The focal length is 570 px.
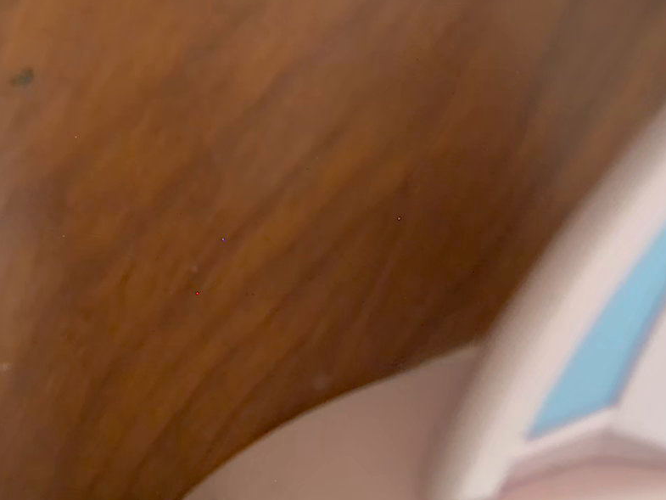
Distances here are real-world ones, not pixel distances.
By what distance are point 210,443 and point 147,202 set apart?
0.124 feet

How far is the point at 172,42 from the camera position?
0.063m

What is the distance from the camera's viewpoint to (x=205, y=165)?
0.227 ft

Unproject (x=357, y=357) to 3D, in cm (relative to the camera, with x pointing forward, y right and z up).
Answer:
(8.8, 0.2, -1.5)

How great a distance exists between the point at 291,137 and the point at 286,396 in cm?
3.7

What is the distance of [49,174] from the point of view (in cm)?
6.3

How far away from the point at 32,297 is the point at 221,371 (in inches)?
1.12

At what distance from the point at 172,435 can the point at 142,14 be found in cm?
5.6

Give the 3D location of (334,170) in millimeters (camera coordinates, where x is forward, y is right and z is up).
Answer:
(75, -1, 10)

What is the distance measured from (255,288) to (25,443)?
4.0 cm

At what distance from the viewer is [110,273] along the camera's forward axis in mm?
70

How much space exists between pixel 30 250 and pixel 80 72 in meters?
0.022

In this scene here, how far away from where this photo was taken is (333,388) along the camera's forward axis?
0.089 metres

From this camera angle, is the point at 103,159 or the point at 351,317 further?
the point at 351,317

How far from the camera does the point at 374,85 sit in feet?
0.239

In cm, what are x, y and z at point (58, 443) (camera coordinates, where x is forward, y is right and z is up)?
(7.8, -4.0, -2.7)

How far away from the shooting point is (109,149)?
64 millimetres

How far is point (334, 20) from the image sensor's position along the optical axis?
68 mm

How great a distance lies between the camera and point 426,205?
0.268ft
